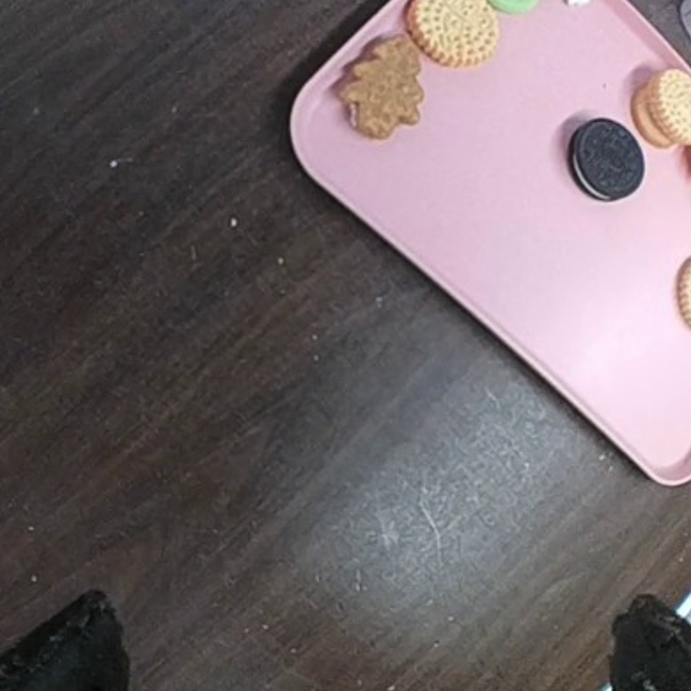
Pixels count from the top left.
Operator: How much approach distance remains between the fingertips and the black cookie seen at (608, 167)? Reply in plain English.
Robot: Something like 24.2 centimetres.
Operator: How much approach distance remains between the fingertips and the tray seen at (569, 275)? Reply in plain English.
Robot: Something like 22.3 centimetres.
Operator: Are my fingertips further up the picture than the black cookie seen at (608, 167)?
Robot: No.
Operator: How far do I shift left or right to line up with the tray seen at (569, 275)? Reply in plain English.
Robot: My estimate is 10.6 centimetres right.
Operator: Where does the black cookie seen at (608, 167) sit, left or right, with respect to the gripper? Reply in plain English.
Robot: Going by the photo, right.
